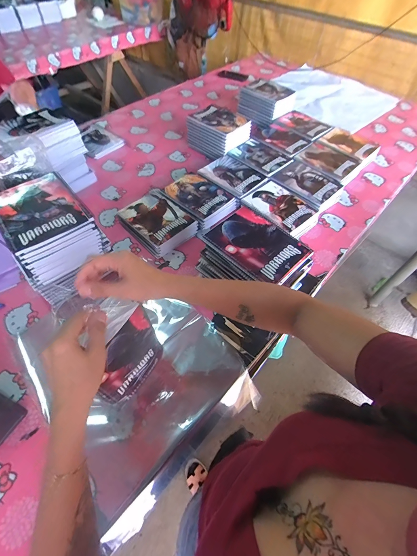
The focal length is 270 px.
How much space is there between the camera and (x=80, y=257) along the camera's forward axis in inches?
24.77

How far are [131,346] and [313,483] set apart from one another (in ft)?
1.225

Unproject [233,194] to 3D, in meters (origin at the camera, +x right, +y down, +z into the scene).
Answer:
(0.086, -0.284, 0.924)

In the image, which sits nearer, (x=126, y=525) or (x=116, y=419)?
(x=116, y=419)

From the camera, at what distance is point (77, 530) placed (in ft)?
0.963

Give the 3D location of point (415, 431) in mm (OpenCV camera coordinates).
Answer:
(160, 118, 209)

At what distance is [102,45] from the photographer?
2.077 m

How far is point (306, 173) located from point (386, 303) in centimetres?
132.6

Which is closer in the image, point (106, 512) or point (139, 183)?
point (106, 512)

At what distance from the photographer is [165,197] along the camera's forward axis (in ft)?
2.935

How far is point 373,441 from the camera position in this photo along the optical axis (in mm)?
228

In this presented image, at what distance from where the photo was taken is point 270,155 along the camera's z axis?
1.063 meters

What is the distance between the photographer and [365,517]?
193mm

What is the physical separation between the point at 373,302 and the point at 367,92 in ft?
4.332

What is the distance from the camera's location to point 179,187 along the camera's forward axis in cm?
92.3

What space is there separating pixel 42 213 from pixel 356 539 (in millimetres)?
678

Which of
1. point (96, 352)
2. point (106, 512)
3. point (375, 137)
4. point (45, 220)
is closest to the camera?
point (96, 352)

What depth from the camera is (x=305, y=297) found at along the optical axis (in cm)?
43.7

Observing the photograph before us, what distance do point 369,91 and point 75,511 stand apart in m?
2.214

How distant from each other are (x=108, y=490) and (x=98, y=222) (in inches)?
28.58

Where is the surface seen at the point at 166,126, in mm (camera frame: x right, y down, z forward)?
(-201, -721, 1294)

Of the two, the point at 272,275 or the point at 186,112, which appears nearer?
the point at 272,275

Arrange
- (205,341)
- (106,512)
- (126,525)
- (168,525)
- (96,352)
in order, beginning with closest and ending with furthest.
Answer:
(96,352) < (106,512) < (205,341) < (126,525) < (168,525)
